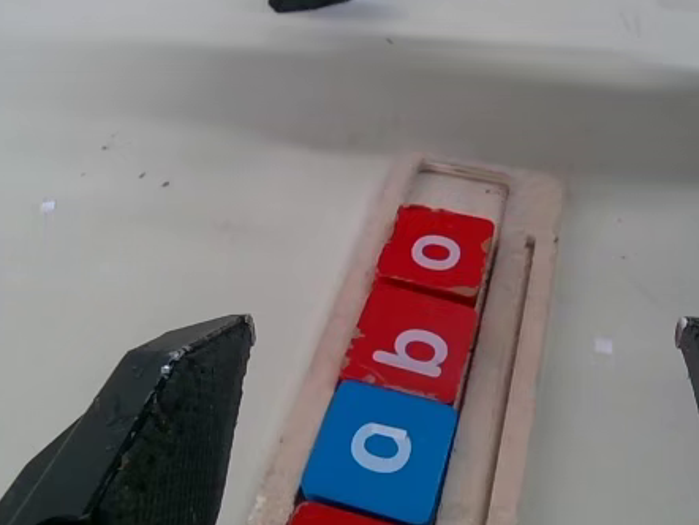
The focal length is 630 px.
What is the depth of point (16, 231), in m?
0.21
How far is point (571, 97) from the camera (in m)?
0.26
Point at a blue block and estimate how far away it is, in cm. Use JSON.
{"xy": [383, 445], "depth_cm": 15.2}
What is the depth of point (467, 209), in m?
0.21
